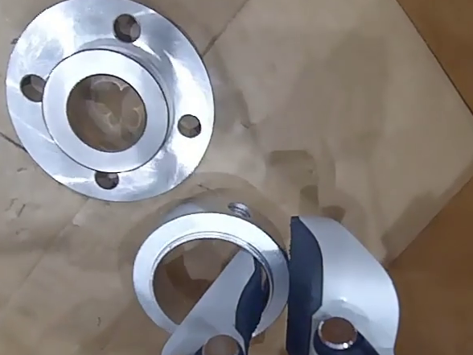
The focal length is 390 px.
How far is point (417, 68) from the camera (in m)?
0.15
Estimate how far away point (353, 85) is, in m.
0.14
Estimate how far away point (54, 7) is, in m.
0.10
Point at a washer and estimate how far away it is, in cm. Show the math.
Position in the image: (80, 39)
Edge pixels: (6, 98), (212, 98)
Size in pixels = 212 − 6 = 206 px
Physical size ≈ 5.7 cm
Depth = focal length × physical size / size in pixels = 390 × 5.7 / 206 = 10.8 cm
